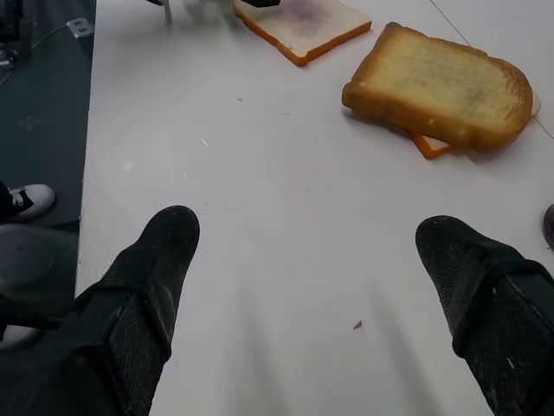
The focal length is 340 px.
Checking: how far is point x=197, y=363 from my camera right now?
1. 60.4 centimeters 2. 10.3 centimeters 3. 18.6 centimeters 4. 33.5 centimeters
3
How far apart, point to point, are point x=197, y=363 and point x=168, y=342?
1. 6.0 centimeters 2. 2.9 centimeters 3. 12.3 centimeters
3
Find the distance between point x=168, y=342 and the camera.
1. 3.5 centimeters 2. 16.9 centimeters 3. 1.6 centimeters 4. 7.7 centimeters
4
Which sits closer to the camera, point x=369, y=172 or point x=351, y=387, in this frame?
1. point x=351, y=387 2. point x=369, y=172
1
How far would I have to move to get from point x=279, y=360 to point x=110, y=341 in a straight line?
1. 9.8 centimeters 2. 15.0 centimeters
2
